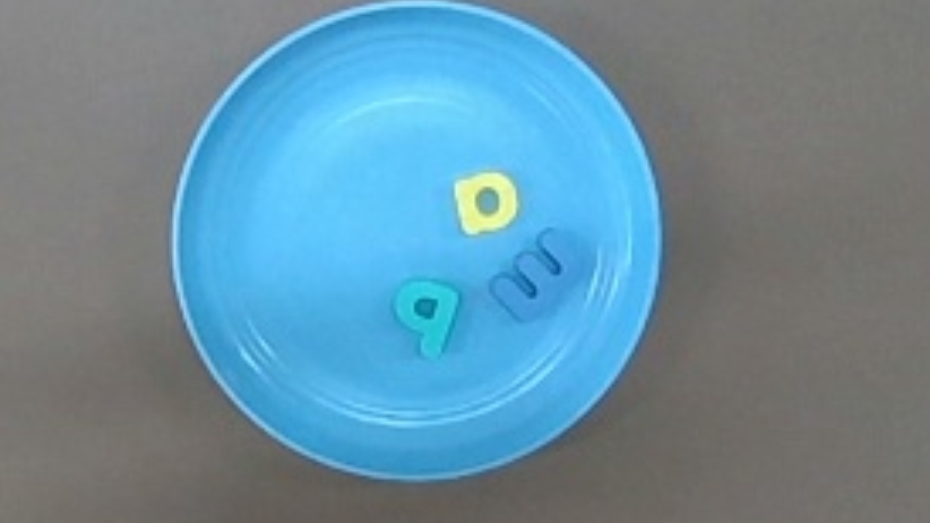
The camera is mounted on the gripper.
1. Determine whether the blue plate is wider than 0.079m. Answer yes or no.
Yes
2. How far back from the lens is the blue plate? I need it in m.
0.547m
